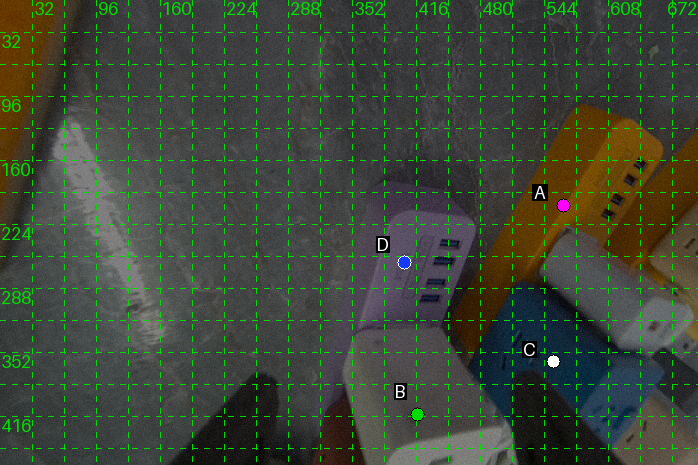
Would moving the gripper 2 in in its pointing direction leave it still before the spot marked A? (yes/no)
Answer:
Yes
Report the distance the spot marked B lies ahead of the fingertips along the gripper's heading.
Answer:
1 in
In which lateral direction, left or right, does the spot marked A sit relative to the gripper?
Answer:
Right
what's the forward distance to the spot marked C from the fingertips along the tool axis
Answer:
2 in
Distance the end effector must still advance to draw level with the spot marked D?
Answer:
3 in
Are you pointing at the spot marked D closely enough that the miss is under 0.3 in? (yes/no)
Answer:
No
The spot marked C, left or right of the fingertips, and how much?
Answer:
3 in to the right
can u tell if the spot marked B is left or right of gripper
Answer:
Right
